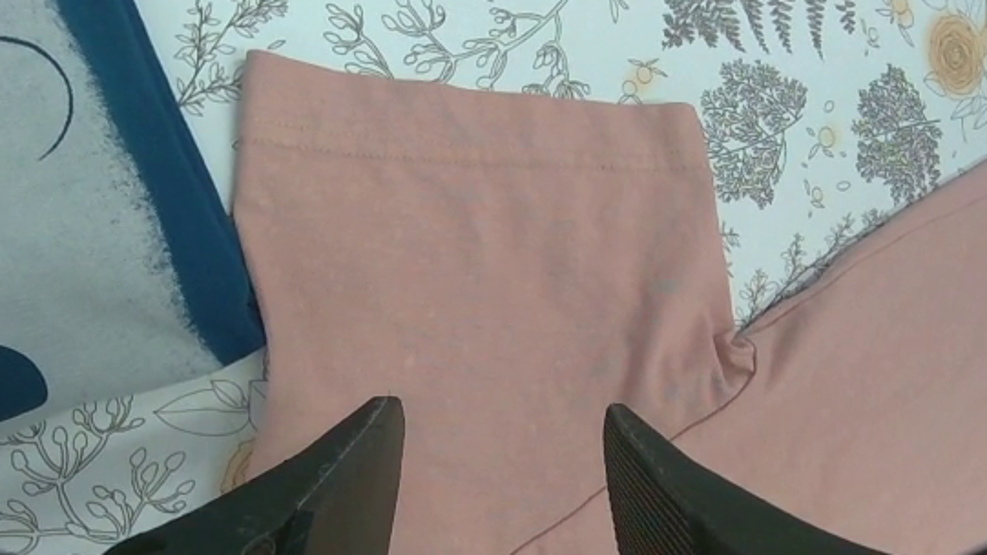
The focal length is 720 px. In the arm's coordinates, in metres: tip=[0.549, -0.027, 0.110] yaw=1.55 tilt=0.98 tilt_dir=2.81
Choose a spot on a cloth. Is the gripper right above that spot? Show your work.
Cloth: pixel (90, 276)
Going straight down, the gripper lands at: (385, 393)
Gap right in the picture ≈ -0.082 m
Gap up in the picture ≈ 0.032 m
Picture right, in the arm's axes = (cos(yaw), sin(yaw)) = (cos(1.55), sin(1.55)) = (0.021, 1.000)
Picture up, in the arm's axes = (-sin(yaw), cos(yaw)) = (-1.000, 0.021)
Move = gap right × picture right + gap up × picture up = -0.082 × (0.021, 1.000) + 0.032 × (-1.000, 0.021) = (-0.034, -0.081) m
New position = tip + move = (0.549, -0.027) + (-0.034, -0.081) = (0.515, -0.108) m
Distance to move = √((-0.034)² + (-0.081)²) = 0.088 m
Lined up (within 0.02 m)? 0.088 ≥ 0.02, so no
